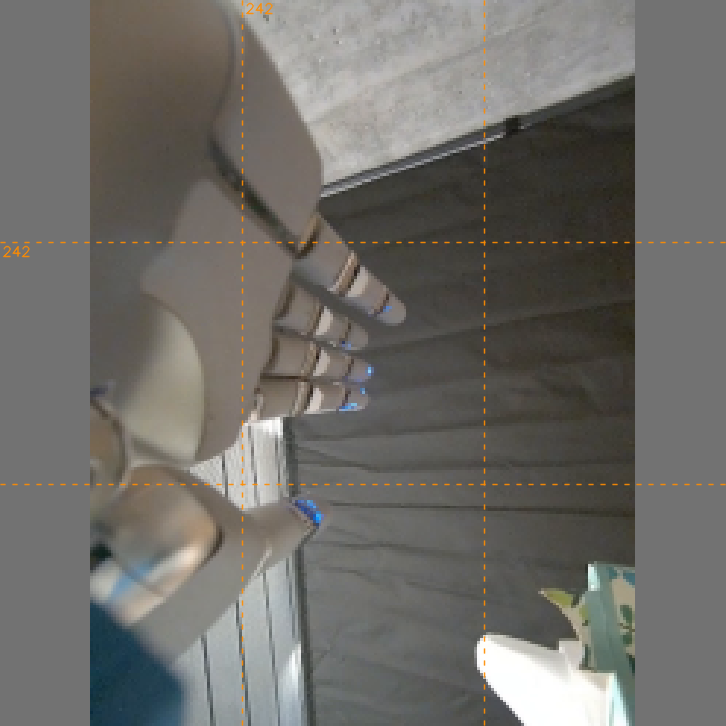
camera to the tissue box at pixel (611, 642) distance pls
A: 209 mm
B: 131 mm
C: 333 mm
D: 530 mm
B: 131 mm
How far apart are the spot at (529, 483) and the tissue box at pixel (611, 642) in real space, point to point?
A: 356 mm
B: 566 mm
B: 566 mm
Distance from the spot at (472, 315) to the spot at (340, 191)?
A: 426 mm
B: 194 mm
A: 426 mm
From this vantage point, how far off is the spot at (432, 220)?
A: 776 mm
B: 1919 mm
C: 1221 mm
A: 776 mm
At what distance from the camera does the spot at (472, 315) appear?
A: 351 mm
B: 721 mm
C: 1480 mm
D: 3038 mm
B: 721 mm
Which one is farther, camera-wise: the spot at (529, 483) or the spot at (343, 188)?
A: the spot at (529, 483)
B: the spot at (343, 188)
B: the spot at (343, 188)
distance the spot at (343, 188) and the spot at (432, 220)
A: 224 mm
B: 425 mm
A: 224 mm
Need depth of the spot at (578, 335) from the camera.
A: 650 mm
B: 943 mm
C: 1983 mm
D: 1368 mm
A: 650 mm
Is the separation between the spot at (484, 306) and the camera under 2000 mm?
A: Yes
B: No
A: Yes
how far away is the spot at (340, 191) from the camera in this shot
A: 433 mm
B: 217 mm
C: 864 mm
C: 864 mm
